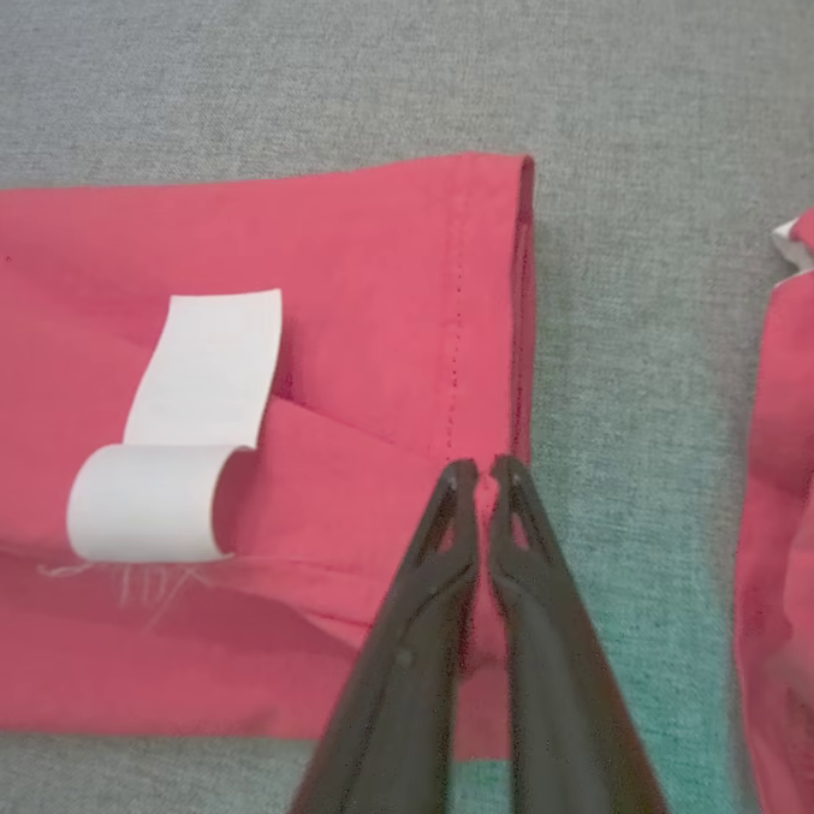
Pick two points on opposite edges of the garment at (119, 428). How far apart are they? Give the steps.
Real size ≈ 12.6 cm
Edge pixels: (119, 188), (119, 731)
Size in the image = 731 - 188 = 543 px
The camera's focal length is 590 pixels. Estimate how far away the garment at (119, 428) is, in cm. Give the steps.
Distance = focal length * real size / size in the image = 590 * 12.6 / 543 = 13.7 cm
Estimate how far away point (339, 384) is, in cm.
12.4
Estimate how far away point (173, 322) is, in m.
0.125
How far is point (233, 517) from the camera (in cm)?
10.3
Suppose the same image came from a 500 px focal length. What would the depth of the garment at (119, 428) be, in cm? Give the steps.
Distance = focal length * real size / size in the image = 500 * 12.6 / 543 = 11.6 cm
